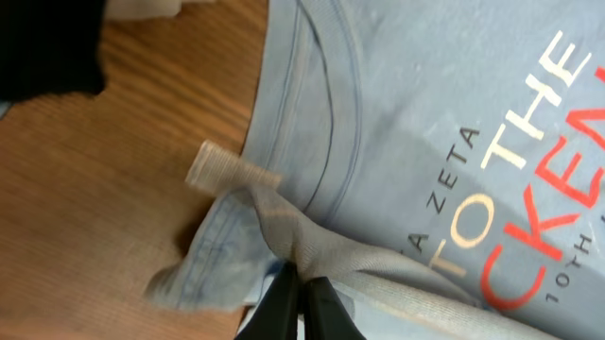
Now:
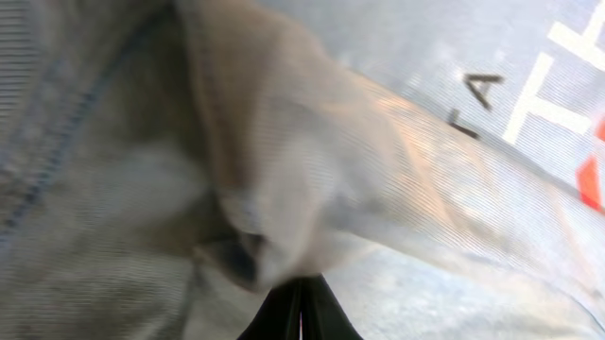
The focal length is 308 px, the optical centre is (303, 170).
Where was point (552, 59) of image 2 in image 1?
[507, 128]
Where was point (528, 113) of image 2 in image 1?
[495, 154]
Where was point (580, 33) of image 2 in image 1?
[521, 117]
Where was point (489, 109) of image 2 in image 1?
[473, 148]
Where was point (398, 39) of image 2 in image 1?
[429, 107]
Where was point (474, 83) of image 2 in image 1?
[465, 133]
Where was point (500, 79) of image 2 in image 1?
[479, 134]
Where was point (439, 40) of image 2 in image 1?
[448, 110]
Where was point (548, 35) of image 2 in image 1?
[504, 115]
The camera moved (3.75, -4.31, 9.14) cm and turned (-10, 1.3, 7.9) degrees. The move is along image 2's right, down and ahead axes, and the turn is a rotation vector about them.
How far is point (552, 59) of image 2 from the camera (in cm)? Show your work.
Match in image 1: (507, 128)
Lens distortion: small
Without the rotation = (507, 128) rotated by (10, -1.3, -7.9) degrees = (495, 44)
Shift in x = 495 − 552 = -57 px
Pixels from centre = 495 − 303 = 192 px
Depth = (focal length × move right − pixels from centre × move ahead) ÷ shift = (308 × 3.75 − 192 × 9.14) ÷ (-57) = (1155 − 1754.88) ÷ (-57) = -599.88 ÷ (-57) = 10.5 cm
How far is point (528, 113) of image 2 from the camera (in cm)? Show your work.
Match in image 1: (495, 154)
Lens distortion: small
Without the rotation = (495, 154) rotated by (10, -1.3, -7.9) degrees = (484, 73)
Shift in x = 484 − 528 = -44 px
Pixels from centre = 484 − 303 = 181 px
Depth = (focal length × move right − pixels from centre × move ahead) ÷ shift = (308 × 3.75 − 181 × 9.14) ÷ (-44) = (1155 − 1654.34) ÷ (-44) = -499.34 ÷ (-44) = 11.3 cm
